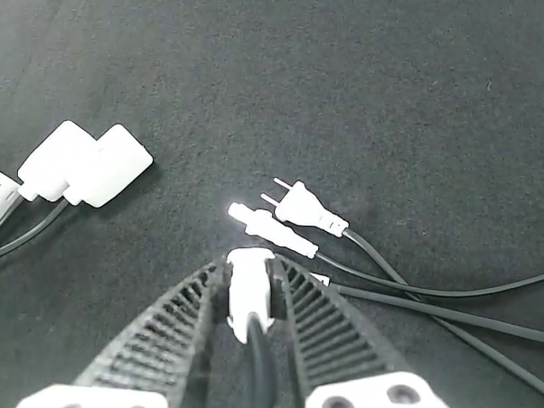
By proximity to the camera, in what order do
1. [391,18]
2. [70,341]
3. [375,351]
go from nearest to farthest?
[375,351] < [70,341] < [391,18]

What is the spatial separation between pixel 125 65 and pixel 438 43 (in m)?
0.20

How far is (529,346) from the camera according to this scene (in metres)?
0.19

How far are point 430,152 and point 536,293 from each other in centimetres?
8.9

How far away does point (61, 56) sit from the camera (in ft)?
0.94

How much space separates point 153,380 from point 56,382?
0.17m

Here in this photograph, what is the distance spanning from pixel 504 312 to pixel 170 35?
0.26 m

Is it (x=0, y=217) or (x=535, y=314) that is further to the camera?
(x=0, y=217)

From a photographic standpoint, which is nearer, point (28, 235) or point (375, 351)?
point (375, 351)

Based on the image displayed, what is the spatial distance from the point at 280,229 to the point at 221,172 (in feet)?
0.17

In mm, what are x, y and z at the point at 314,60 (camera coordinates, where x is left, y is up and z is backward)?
(-27, 90, -258)

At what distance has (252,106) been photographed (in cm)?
25.3

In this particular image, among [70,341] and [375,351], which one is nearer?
[375,351]

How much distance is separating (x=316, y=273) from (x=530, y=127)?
0.472ft

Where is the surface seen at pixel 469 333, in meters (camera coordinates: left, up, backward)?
(-0.094, -0.062, -0.193)

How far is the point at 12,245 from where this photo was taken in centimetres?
23.8

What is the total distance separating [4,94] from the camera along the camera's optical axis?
0.28 meters

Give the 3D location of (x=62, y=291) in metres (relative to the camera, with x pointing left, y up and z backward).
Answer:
(0.114, -0.048, -0.227)

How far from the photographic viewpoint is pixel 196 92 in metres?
0.26

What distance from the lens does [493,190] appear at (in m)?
0.21

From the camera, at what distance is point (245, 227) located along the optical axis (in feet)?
0.75

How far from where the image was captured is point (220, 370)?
0.666 feet

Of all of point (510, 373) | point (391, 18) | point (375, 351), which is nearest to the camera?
point (375, 351)
